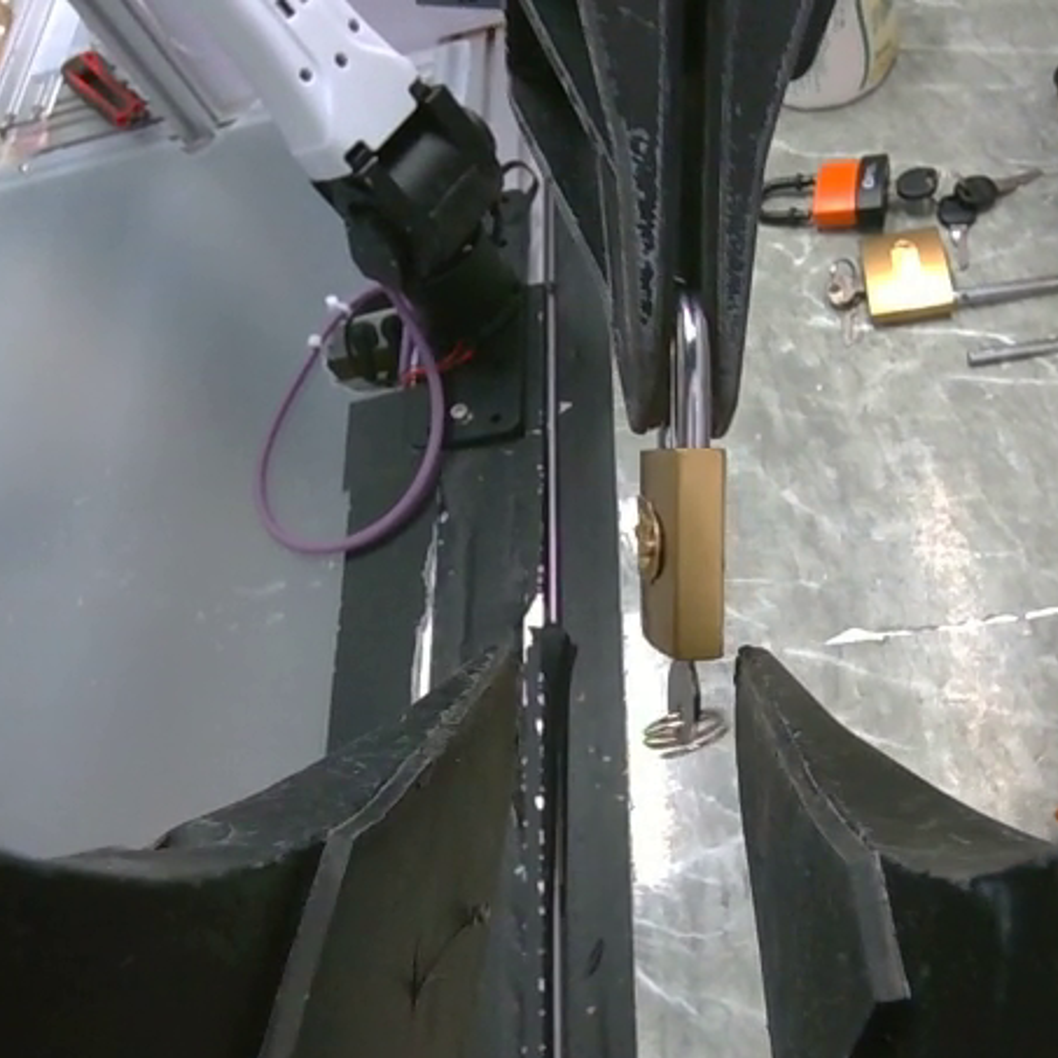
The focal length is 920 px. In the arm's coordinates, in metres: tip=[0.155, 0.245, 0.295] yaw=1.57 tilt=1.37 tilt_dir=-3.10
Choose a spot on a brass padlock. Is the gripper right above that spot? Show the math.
Brass padlock: at (680, 550)
Spot straight below the gripper: (794, 902)
Offset right in the picture: about 0.014 m (as if seen from straight overhead; perspective puts the point's pixel left of the landing spot)
Offset up in the picture: about 0.009 m
Picture right, in the arm's axes = (cos(yaw), sin(yaw)) = (cos(1.57), sin(1.57)) = (0.001, 1.000)
Picture up, in the arm's axes = (-sin(yaw), cos(yaw)) = (-1.000, 0.001)
Move = offset right * picture right + offset up * picture up = 0.014 * (0.001, 1.000) + 0.009 * (-1.000, 0.001) = (-0.009, 0.014) m
Target = tip + move = (0.155, 0.245) + (-0.009, 0.014) = (0.146, 0.259) m
Distance to move = sqrt((-0.009)^2 + 0.014^2) = 0.017 m
Lined up (within 0.02 m)? 0.017 < 0.02, so yes
